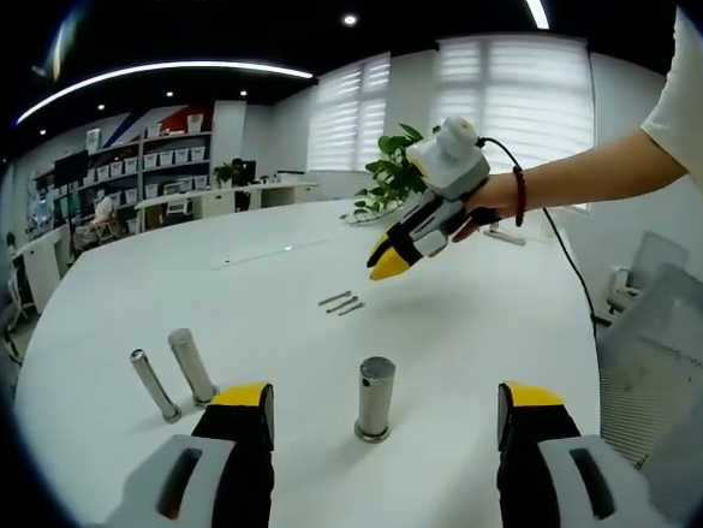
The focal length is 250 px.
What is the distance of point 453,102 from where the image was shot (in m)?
2.19

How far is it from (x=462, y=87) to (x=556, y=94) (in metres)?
1.04

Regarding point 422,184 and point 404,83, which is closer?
point 422,184

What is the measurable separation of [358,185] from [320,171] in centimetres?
98.9

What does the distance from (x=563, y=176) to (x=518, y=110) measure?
97.18 inches

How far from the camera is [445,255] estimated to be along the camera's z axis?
0.54 m

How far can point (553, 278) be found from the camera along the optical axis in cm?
43.9

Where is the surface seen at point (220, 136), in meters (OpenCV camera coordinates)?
(-2.840, -2.685, 4.386)

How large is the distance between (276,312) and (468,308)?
0.829 ft

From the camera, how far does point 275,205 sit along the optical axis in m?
3.70

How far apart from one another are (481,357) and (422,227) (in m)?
0.15

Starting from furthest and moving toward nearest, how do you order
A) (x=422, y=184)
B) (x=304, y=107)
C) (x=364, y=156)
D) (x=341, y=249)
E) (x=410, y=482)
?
(x=304, y=107)
(x=364, y=156)
(x=422, y=184)
(x=341, y=249)
(x=410, y=482)

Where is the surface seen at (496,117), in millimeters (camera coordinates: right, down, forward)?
(1371, -1480, 1897)

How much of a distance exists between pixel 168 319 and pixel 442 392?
32.8cm

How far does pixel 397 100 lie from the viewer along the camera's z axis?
8.915 feet

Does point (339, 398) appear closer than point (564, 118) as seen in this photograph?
Yes

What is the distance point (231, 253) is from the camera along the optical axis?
50.6 centimetres

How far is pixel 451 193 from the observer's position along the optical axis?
9.18 inches

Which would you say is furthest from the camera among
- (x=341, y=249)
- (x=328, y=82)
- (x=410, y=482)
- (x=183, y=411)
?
(x=328, y=82)

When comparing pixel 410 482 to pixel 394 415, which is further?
pixel 394 415

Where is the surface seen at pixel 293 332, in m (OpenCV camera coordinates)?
(-0.064, 0.073, 0.264)

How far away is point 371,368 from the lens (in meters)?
0.13

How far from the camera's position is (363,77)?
304.9 centimetres
